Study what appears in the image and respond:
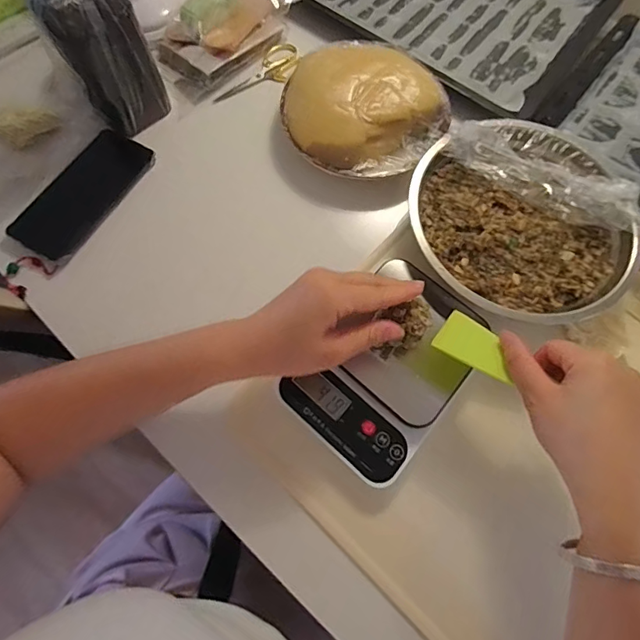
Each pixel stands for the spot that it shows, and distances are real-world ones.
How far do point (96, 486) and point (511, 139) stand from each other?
122.2cm

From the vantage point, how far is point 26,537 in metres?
1.129

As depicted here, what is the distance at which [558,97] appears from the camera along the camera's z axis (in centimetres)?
51.2

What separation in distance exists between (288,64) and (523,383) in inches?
18.11

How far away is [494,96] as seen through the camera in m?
0.524

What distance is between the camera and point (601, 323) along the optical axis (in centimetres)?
43.9

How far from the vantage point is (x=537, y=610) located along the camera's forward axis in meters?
0.373

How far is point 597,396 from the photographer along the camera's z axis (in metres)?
0.297

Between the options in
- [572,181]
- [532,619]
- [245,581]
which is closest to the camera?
[532,619]

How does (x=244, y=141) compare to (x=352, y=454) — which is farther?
(x=244, y=141)

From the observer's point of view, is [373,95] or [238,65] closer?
[373,95]

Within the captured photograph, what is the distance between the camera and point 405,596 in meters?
0.393

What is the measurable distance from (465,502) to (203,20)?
575 millimetres

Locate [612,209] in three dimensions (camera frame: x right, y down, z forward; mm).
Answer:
(272, -104, 406)

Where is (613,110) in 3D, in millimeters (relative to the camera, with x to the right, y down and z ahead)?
(369, -264, 532)

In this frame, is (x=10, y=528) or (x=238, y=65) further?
(x=10, y=528)

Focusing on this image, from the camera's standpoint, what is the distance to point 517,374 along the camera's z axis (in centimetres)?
33.5

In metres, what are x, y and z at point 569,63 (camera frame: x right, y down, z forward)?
(0.312, -0.321, 0.521)

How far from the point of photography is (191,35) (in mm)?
496

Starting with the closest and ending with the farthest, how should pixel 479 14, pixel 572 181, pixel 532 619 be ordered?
pixel 532 619, pixel 572 181, pixel 479 14

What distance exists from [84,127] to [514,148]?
473 millimetres

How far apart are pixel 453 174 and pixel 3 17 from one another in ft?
1.978

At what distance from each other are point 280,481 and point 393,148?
35.5cm
